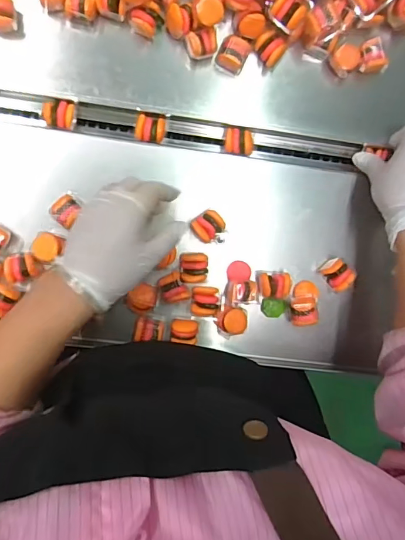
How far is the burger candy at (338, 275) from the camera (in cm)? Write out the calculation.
Edge pixels: (326, 260), (350, 287)
Actual size ≈ 4.2 cm
Size in pixels = √((350 − 326)² + (287 − 260)²) = 36 px
Focal length ≈ 450 px
Distance = focal length × actual size ÷ size in pixels = 450 × 4.2 ÷ 36 = 52.5 cm
